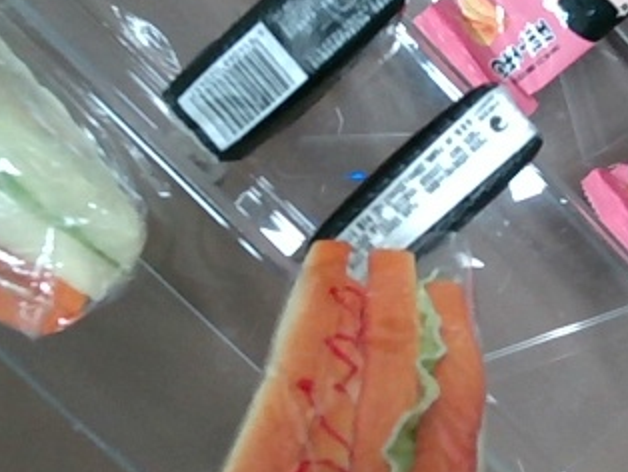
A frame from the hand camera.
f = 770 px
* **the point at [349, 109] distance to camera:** 35.6cm.
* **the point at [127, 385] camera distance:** 37.7cm.
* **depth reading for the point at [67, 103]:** 21.0cm.
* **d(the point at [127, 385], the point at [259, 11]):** 22.0cm.
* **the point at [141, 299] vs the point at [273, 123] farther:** The point at [141, 299].
